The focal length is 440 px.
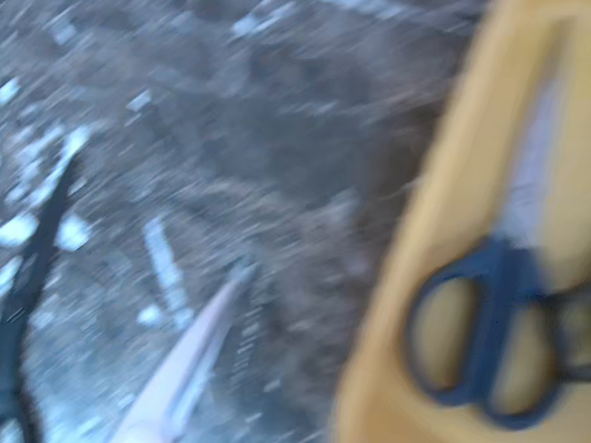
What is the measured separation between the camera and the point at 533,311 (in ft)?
0.689

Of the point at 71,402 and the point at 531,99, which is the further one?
the point at 531,99

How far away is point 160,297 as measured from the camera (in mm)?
199

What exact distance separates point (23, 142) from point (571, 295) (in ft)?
0.850

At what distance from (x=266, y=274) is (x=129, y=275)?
65 millimetres

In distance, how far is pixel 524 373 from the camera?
20.6cm

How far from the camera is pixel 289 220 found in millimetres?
209

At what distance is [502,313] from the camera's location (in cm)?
19.9

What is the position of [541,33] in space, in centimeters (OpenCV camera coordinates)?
(10.7, -7.8, 22.5)

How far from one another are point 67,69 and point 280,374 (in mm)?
177

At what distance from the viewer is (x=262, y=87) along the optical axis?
218mm

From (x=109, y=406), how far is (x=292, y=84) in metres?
0.168

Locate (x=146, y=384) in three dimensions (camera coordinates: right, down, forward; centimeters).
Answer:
(-7.0, 7.1, 19.3)

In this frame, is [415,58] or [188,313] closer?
[188,313]

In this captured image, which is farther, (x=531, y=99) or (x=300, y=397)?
(x=531, y=99)

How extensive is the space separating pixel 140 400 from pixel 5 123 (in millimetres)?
148

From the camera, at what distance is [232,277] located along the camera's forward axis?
203 millimetres

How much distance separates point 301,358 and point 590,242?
13.3cm

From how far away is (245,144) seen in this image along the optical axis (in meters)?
0.213

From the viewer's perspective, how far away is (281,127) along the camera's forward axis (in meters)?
0.216

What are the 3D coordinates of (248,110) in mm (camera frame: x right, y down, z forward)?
(-25, -50, 216)
